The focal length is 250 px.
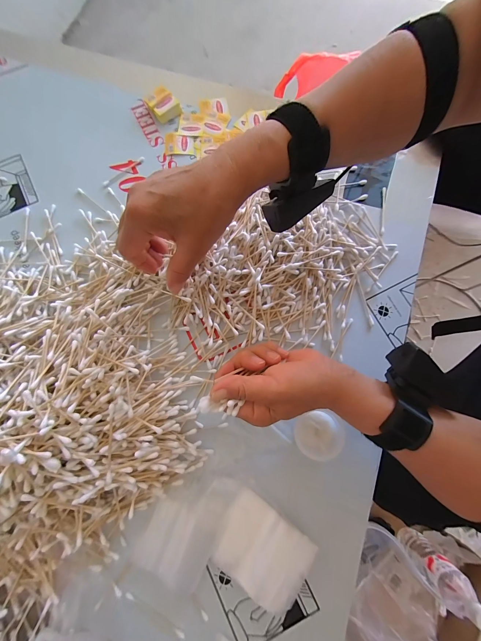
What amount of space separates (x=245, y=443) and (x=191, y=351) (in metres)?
0.129

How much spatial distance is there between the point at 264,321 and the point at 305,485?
0.624 ft

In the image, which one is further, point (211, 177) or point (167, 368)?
point (167, 368)

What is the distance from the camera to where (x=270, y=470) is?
286mm

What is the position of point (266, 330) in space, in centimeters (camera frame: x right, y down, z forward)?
(3.3, 1.2, 32.4)

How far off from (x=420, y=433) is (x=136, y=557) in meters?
0.312

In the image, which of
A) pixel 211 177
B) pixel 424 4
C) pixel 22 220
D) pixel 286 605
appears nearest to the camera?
pixel 211 177

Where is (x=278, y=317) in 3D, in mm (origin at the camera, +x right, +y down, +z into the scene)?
(48, -4, 325)

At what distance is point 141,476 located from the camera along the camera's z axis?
0.265 metres

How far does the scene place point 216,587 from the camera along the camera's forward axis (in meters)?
0.271

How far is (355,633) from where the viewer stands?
554 millimetres

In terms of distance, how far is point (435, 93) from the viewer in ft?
0.625

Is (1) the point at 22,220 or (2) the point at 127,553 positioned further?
(1) the point at 22,220

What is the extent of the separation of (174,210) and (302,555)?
344 millimetres

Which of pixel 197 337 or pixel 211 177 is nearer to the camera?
pixel 211 177

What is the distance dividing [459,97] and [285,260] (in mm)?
197

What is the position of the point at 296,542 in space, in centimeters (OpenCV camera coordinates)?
(5.7, 22.6, 25.8)

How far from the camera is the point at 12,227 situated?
36.0cm

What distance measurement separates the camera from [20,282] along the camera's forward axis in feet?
1.064

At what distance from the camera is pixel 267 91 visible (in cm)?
96.8

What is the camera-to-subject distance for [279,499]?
27.5 cm

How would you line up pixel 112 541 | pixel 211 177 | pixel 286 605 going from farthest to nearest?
pixel 112 541
pixel 286 605
pixel 211 177

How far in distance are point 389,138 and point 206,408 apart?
280 millimetres
